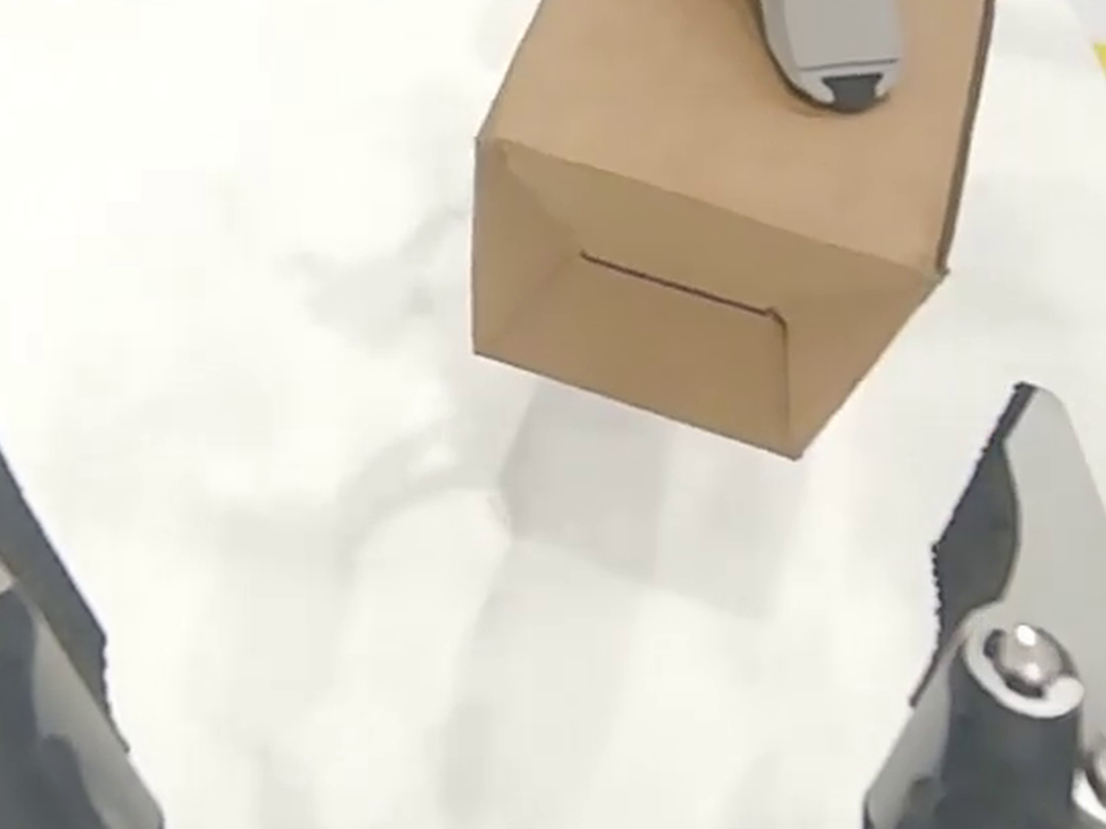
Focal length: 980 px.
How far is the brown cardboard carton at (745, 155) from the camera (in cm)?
16.6
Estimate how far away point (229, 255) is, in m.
0.361
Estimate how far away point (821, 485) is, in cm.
31.4
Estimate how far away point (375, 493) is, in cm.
30.2
